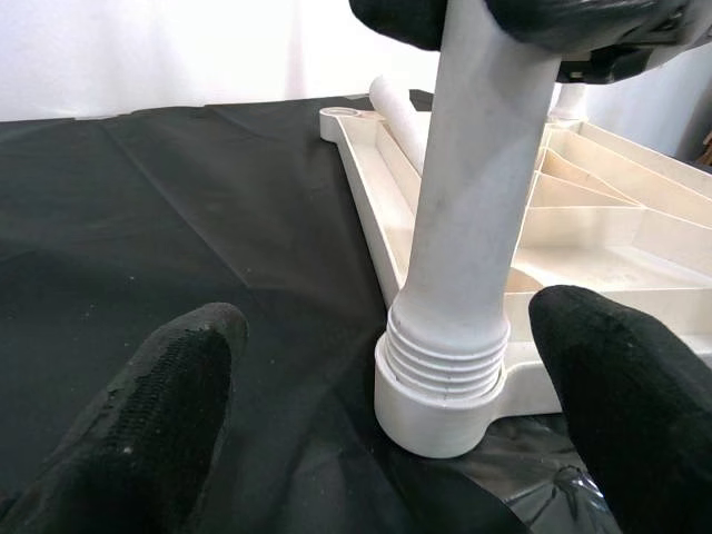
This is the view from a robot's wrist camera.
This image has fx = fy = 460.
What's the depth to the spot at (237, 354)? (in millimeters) It's roughly 94 mm from the lens.
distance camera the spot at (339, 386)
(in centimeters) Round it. It's 23 cm away.
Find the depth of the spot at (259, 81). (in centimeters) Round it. About 71 cm.
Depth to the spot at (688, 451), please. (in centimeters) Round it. 6 cm or so.
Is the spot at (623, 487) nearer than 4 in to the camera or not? yes
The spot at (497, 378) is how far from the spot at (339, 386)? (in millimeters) About 83 mm apart.
